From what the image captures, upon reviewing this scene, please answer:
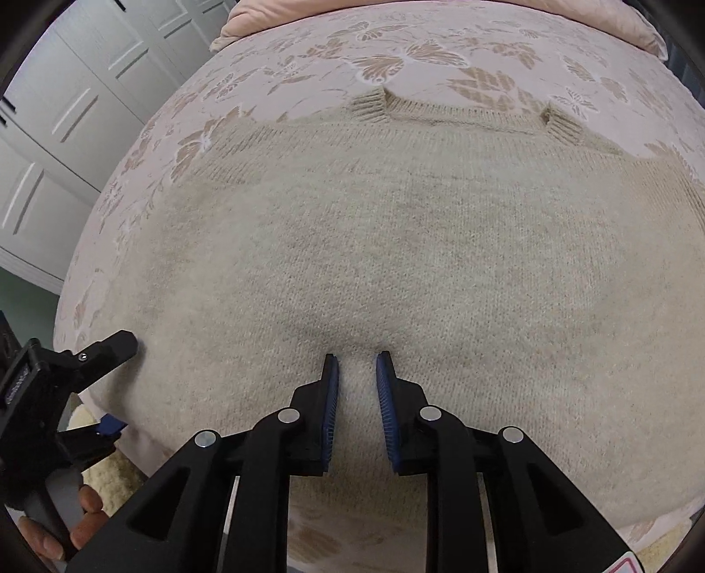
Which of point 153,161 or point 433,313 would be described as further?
point 153,161

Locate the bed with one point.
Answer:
[441, 53]

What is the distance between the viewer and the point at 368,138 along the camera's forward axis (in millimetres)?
164

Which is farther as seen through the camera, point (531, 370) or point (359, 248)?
point (359, 248)

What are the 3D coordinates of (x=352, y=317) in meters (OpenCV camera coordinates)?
(-0.001, 0.009, 0.115)

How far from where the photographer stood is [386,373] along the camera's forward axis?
0.097m

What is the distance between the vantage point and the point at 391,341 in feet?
0.359

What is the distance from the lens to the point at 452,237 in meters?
0.118

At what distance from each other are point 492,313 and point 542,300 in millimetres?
24

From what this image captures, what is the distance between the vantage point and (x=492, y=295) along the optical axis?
104 mm

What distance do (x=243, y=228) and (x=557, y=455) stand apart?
0.194m

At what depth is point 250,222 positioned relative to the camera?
0.148m

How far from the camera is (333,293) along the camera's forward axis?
11.9 cm

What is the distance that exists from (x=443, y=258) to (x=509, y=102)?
0.660ft

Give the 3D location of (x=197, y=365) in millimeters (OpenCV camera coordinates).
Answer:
(-84, 37, 125)

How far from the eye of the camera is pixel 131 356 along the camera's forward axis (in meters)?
0.127

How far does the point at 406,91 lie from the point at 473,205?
177mm

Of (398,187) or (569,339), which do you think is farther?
(398,187)
